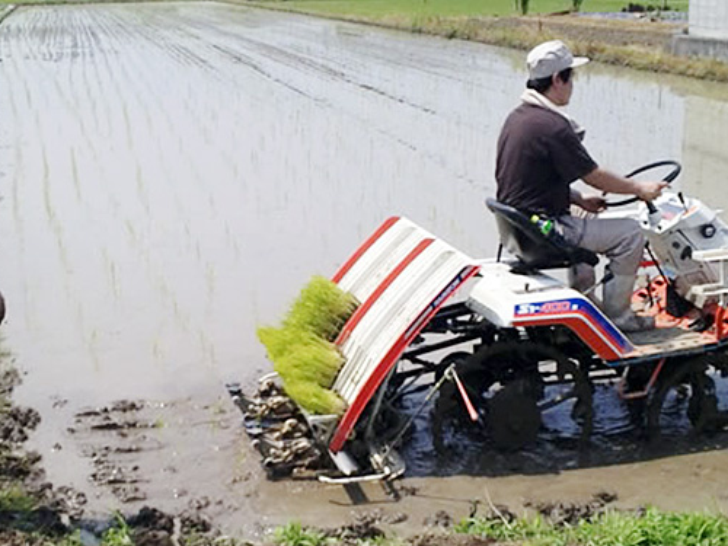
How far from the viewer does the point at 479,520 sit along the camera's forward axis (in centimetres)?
430

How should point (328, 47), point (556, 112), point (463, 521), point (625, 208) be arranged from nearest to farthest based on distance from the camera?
point (463, 521) → point (556, 112) → point (625, 208) → point (328, 47)

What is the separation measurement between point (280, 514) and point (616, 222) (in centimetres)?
193

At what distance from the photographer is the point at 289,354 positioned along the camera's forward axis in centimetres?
508

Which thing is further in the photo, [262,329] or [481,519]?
[262,329]

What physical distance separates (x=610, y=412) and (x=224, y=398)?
1.84 metres

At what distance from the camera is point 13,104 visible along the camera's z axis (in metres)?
17.3

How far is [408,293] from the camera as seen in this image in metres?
4.90

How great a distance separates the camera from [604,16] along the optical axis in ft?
103

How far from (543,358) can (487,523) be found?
1002mm

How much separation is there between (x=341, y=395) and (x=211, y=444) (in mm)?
721

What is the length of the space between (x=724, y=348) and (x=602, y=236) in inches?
29.0

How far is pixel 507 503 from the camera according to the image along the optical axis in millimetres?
4621

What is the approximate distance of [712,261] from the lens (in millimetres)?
5220

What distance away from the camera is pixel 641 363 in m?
5.19

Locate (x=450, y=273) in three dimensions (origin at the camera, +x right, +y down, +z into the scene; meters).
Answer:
(0.35, 0.00, 4.79)

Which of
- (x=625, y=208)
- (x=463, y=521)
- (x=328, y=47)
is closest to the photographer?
(x=463, y=521)

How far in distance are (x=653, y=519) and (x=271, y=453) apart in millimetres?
1577

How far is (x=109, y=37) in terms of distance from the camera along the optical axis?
31.8 meters

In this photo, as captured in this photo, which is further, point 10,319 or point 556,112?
point 10,319

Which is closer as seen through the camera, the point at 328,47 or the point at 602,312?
the point at 602,312

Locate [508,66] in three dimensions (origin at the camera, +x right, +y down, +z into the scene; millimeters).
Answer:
(2549, -3646, 21028)

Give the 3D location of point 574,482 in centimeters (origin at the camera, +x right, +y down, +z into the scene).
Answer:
(84, 84, 482)
